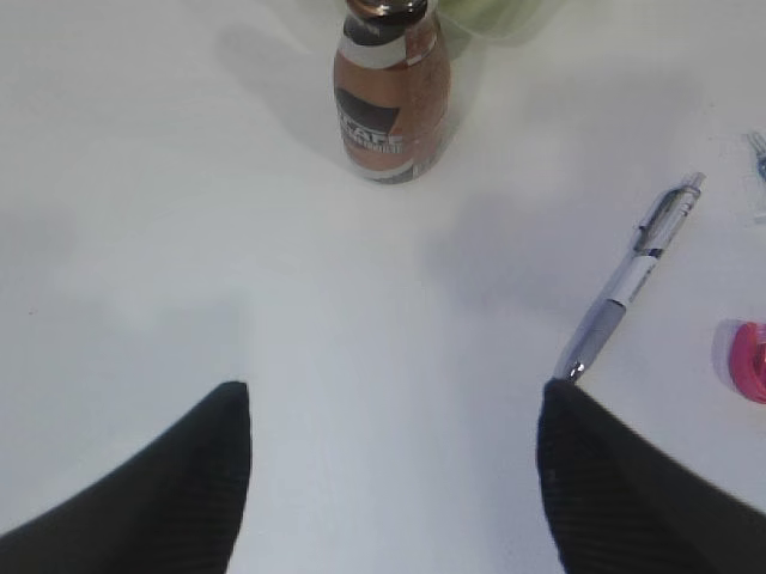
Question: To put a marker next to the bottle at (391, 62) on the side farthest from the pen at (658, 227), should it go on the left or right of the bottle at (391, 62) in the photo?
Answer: left

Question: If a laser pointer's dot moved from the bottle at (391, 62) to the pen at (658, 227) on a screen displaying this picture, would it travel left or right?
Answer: right

